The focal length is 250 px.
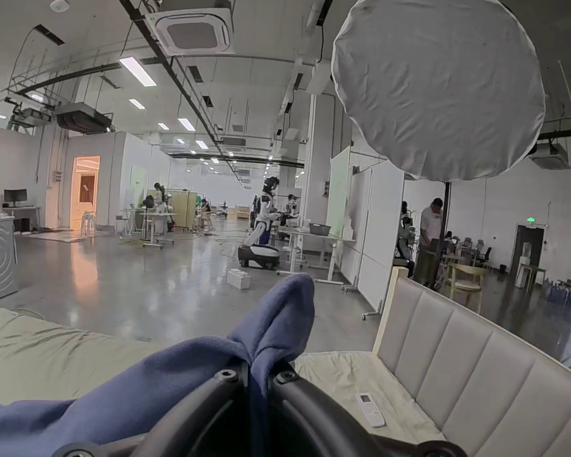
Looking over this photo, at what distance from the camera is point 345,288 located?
11.335 ft

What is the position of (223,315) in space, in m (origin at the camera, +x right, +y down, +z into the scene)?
(-0.583, 0.825, 2.201)

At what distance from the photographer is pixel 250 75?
5927 mm

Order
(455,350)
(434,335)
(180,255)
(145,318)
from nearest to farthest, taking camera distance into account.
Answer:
(455,350) → (434,335) → (145,318) → (180,255)

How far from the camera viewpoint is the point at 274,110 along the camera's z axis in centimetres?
707.6

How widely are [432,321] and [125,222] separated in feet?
22.773

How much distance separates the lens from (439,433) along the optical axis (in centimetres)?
46.3

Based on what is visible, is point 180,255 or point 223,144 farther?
point 223,144

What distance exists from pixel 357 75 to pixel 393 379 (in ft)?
3.772

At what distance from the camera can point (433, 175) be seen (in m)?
0.937

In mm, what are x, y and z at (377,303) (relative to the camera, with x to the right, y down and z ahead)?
(1048, 816, 2596)

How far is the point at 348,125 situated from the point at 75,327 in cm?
649.7

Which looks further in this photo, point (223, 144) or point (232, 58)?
point (223, 144)

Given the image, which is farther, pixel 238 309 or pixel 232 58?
pixel 232 58

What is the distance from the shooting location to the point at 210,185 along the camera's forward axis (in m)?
7.140

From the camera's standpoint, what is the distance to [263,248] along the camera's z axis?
163.69 inches

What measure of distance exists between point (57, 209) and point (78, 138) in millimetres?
2182

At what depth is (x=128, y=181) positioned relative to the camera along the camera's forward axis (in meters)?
6.087

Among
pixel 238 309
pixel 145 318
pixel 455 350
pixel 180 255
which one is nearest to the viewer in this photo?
pixel 455 350

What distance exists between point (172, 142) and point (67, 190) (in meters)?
3.575

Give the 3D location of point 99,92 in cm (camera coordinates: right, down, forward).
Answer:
(-487.9, -390.4, 484.0)

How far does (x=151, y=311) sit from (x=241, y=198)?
557.9 cm

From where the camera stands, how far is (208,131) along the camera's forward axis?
7070 millimetres
